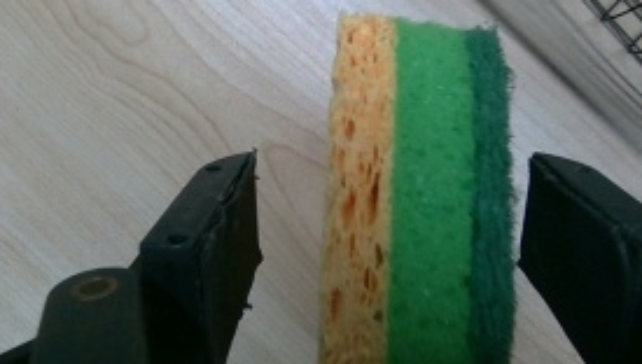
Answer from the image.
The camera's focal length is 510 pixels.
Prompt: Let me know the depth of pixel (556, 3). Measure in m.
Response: Approx. 0.159 metres

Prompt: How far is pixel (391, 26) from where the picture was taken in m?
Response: Approx. 0.077 metres

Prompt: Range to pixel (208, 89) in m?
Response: Approx. 0.168 metres

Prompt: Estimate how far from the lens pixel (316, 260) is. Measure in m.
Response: Approx. 0.169 metres

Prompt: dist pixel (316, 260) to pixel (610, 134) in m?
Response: Approx. 0.105 metres

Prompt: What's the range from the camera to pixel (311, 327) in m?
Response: Approx. 0.170 metres

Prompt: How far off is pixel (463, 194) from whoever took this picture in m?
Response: Approx. 0.068 metres

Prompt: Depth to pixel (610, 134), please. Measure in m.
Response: Approx. 0.160 metres

